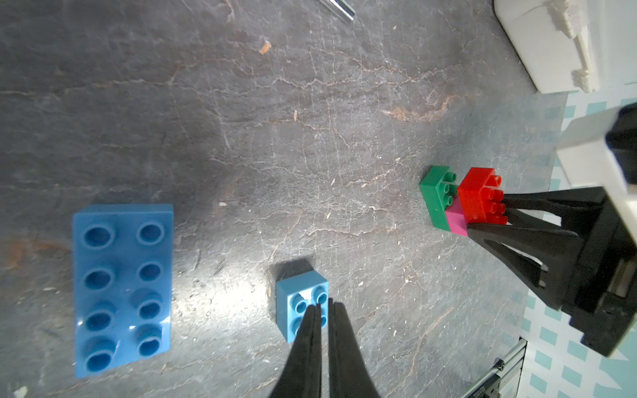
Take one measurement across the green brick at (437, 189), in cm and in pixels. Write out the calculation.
Real size: about 6.0 cm
Edges: (432, 221), (442, 165)
Size in the image = sqrt((442 - 432)^2 + (221 - 165)^2) = 57 px
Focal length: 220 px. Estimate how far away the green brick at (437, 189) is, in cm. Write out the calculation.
Depth = focal length * real size / size in the image = 220 * 6.0 / 57 = 23.2 cm
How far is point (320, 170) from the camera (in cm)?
16.3
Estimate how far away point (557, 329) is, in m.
0.55
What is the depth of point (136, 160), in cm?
10.5
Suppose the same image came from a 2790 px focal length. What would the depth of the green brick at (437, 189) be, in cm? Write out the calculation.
Depth = focal length * real size / size in the image = 2790 * 6.0 / 57 = 293.7 cm
